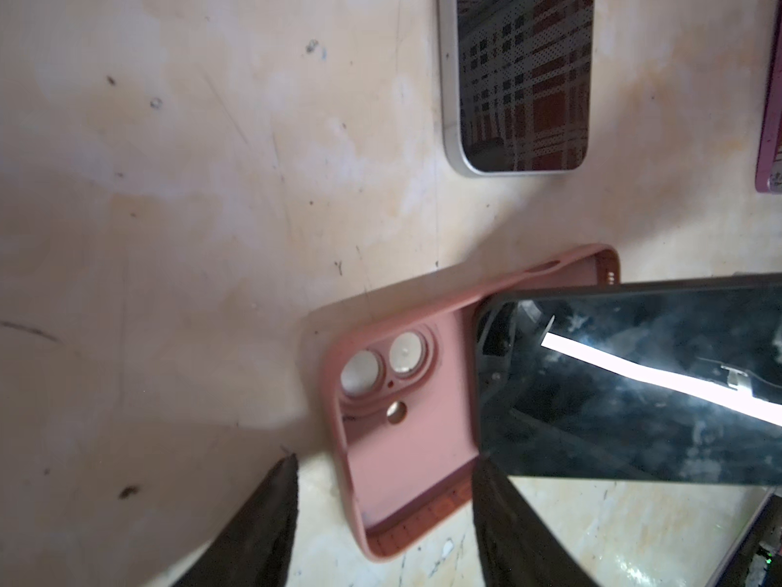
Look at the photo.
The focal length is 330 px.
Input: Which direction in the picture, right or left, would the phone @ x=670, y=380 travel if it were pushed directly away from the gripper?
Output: right
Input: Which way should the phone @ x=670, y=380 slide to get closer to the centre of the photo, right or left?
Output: left
